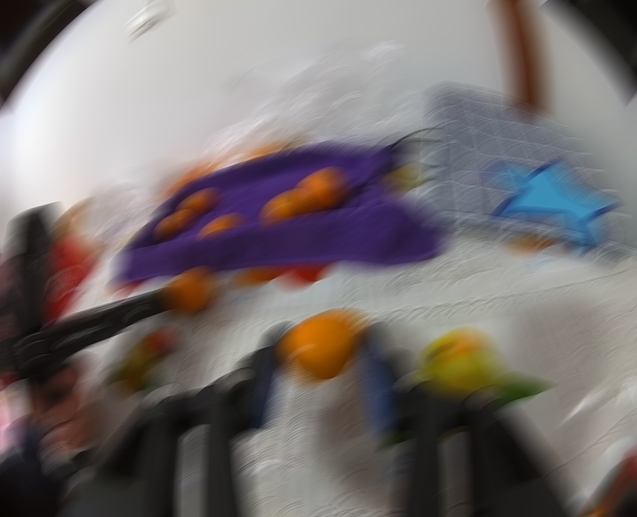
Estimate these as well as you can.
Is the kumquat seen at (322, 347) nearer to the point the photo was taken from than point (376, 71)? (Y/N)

Y.

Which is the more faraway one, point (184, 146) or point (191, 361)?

Point (184, 146).

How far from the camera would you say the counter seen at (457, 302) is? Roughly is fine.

~14 centimeters.

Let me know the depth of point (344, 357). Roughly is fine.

~11 centimeters.

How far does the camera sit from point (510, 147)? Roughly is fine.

~22 centimeters.

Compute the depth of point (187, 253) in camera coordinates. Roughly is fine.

~22 centimeters.

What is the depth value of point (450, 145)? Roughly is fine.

~23 centimeters.

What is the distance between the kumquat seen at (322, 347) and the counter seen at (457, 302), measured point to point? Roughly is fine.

~10 centimeters.

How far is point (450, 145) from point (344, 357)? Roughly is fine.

~27 centimeters.

